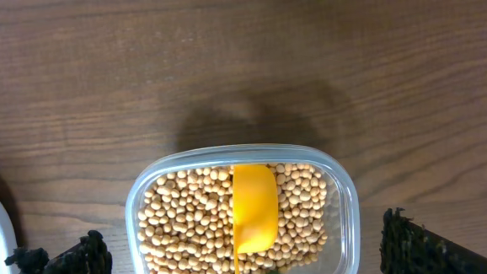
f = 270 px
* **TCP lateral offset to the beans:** Left by 1.4 inches.
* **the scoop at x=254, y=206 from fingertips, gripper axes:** Right by 0.5 inches, down by 1.8 inches, forward by 3.5 inches.
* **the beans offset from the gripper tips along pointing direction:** 3.4 inches.
